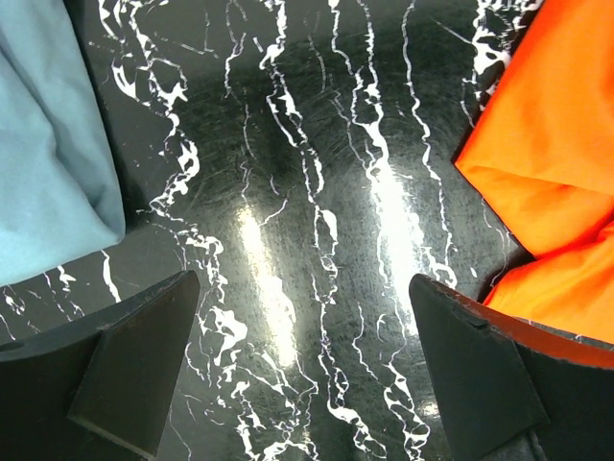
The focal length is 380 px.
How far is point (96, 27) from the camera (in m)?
0.277
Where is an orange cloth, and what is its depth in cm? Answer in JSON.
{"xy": [538, 154], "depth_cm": 27.7}
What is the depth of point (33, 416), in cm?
6.3
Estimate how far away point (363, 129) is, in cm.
29.6
